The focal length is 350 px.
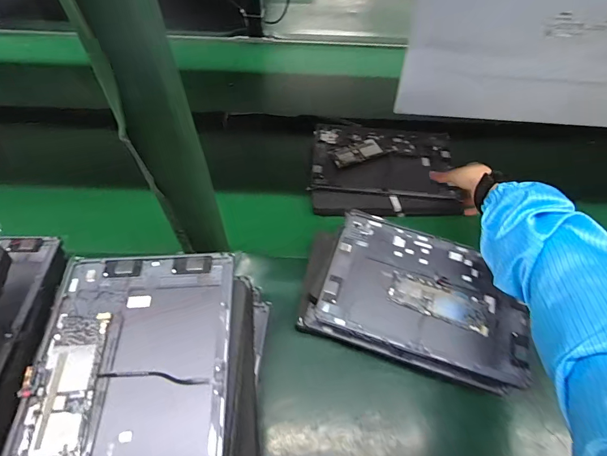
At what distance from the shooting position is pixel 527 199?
387mm

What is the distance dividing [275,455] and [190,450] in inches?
5.48

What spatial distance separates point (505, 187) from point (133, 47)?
1.356ft

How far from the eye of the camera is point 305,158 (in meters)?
0.791

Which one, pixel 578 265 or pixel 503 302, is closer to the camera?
pixel 578 265

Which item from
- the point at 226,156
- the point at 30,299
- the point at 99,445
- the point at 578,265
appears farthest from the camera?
the point at 226,156

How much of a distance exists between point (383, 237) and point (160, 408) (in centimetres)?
33.4

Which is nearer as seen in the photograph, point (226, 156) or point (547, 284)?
point (547, 284)

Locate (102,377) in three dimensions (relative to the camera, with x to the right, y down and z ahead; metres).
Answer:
(-0.175, 0.130, 0.308)

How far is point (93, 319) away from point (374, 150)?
0.506 m

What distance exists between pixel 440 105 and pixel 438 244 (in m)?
0.264

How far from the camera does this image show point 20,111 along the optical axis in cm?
76.1

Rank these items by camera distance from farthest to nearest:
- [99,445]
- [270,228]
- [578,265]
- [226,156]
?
[226,156] > [270,228] > [578,265] > [99,445]

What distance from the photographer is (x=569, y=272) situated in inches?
12.35

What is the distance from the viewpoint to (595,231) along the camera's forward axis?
1.167 feet

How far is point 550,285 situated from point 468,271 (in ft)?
0.487

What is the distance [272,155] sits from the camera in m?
0.797

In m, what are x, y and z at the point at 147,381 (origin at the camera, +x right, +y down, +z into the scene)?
(-0.135, 0.134, 0.308)

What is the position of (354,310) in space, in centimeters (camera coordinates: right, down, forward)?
(6.3, 10.2, 43.5)

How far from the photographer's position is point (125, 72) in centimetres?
25.3

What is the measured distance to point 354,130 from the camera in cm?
69.4

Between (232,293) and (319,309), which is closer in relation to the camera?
(232,293)

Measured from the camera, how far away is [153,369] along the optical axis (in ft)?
1.030
